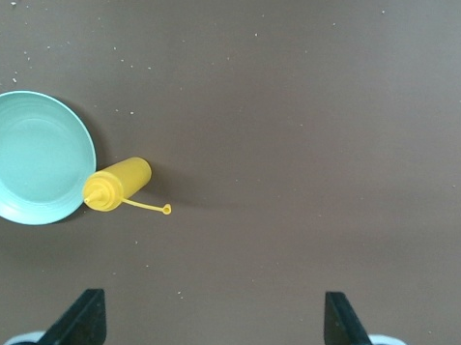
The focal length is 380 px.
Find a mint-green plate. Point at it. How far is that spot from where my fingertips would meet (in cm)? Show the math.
Where the fingertips would meet: pixel (218, 300), depth ≈ 16.4 cm
Mint-green plate: pixel (29, 159), depth ≈ 56.3 cm
Forward = object depth - fingertip depth = 56.3 - 16.4 = 39.9 cm
Right of the fingertips ≈ -31.3 cm
Down from the fingertips ≈ -6.6 cm
Total distance = sqrt(forward^2 + right^2 + down^2) = sqrt(39.9^2 + (-31.3)^2 + (-6.6)^2) = 51.1 cm
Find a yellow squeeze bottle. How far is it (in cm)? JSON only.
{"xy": [108, 188], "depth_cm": 42.3}
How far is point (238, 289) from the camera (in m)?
0.603
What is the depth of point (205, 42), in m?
0.542
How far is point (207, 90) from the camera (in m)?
0.552
